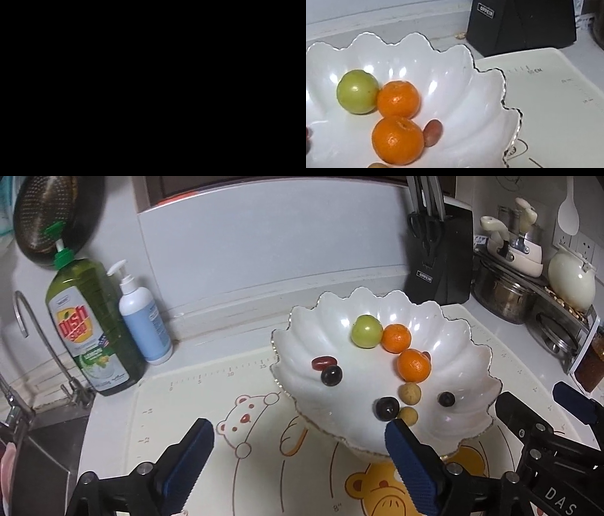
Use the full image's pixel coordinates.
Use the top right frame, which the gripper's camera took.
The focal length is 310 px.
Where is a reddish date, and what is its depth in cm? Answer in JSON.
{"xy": [433, 132], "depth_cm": 30.1}
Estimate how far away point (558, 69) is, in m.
0.429
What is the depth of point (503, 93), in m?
0.276
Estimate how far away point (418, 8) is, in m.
0.478
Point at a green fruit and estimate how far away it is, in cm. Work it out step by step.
Location: (357, 93)
Edge pixels: (352, 114), (362, 70)
Size in the image = √((362 − 352)² + (114 − 70)²) = 45 px
Actual size ≈ 4.9 cm
Distance from the camera = focal length × actual size ÷ size in the image = 310 × 4.9 ÷ 45 = 33.8 cm
